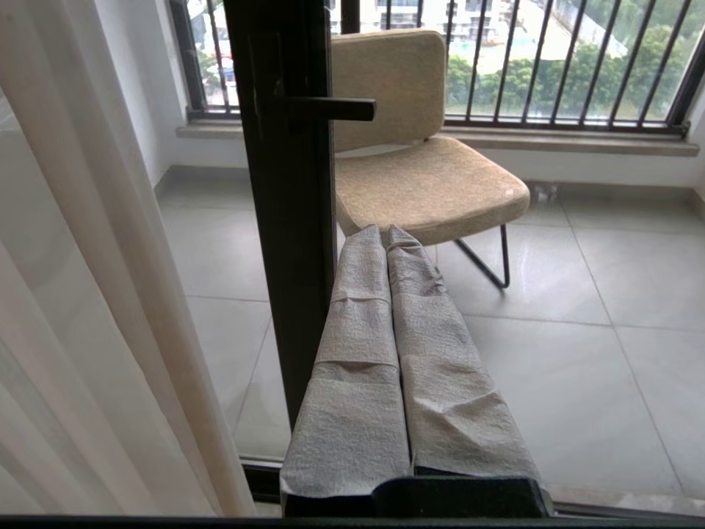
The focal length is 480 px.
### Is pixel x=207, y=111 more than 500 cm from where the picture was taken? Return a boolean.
false

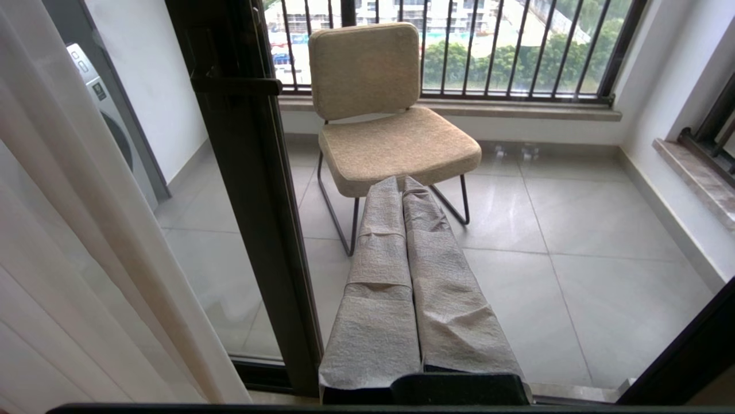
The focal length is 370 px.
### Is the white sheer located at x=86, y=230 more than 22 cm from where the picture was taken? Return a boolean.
true

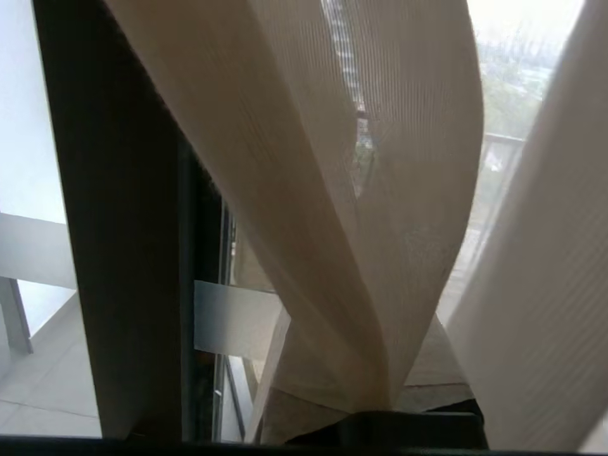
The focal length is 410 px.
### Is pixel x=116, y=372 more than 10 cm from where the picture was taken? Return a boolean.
true

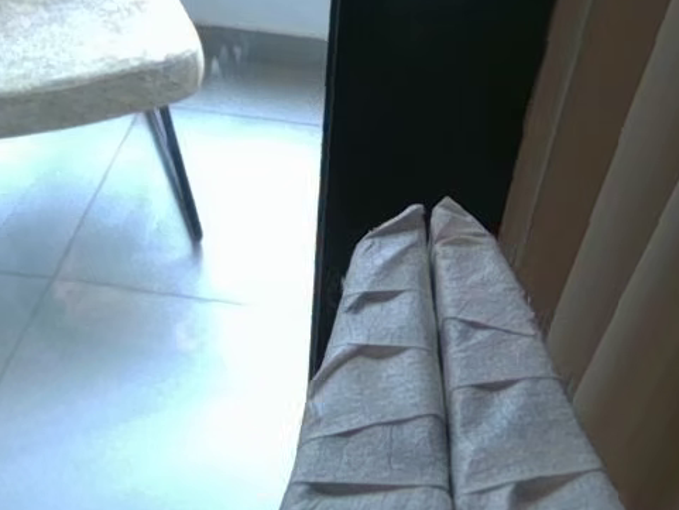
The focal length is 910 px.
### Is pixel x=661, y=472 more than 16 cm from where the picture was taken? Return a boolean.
true

